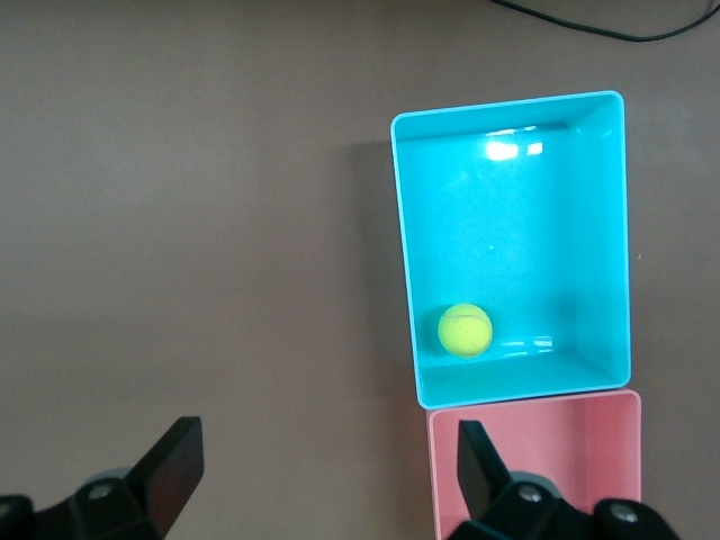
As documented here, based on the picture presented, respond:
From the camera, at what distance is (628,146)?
0.543 metres

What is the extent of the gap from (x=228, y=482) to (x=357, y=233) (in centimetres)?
38.5

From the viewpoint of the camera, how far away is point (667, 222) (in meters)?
0.556

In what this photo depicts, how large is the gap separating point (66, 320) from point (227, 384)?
0.225 metres

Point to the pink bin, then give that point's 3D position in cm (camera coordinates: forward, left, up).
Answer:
(540, 449), at (58.8, -24.2, -24.2)

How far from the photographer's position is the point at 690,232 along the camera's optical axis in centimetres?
55.8

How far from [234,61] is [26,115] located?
0.266 m

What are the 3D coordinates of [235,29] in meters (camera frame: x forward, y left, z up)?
(0.520, 0.153, 0.292)

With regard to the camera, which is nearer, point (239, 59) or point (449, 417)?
point (239, 59)

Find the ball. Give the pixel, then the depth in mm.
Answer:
(466, 330), 510 mm

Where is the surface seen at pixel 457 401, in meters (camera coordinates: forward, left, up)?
(0.479, -0.104, -0.142)

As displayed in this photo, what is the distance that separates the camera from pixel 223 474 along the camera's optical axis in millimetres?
595

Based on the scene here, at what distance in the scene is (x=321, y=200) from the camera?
54.9cm

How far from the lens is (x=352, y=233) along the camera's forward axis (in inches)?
21.83

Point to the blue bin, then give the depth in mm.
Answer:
[511,388], 494 mm

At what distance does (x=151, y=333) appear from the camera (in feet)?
1.866

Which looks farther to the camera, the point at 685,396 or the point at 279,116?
the point at 685,396

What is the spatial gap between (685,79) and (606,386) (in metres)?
0.391

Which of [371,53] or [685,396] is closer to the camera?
[371,53]

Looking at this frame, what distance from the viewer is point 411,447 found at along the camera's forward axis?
1.946 feet
